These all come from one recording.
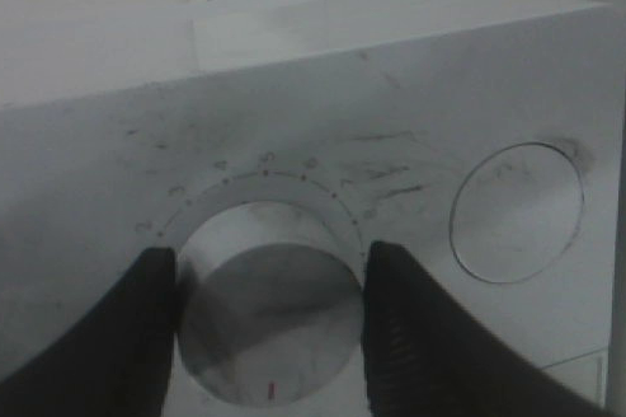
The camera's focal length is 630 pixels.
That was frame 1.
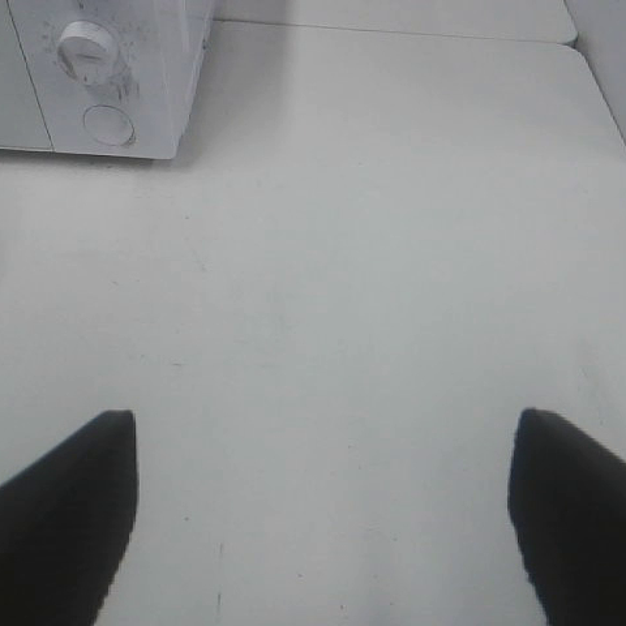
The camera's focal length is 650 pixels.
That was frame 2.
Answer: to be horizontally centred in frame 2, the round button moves right.
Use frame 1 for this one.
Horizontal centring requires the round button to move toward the left.
